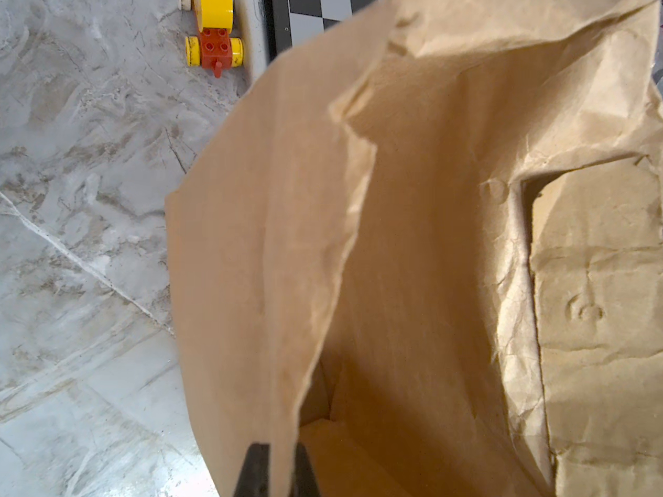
If you measured from the camera, would point 144,96 or point 627,269 be closer?
Answer:
point 627,269
If you measured from the camera, would point 630,106 or point 625,366 be closer?
Answer:
point 630,106
If you measured from the camera, would point 655,413 or point 62,471 be closer?
Answer:
point 655,413
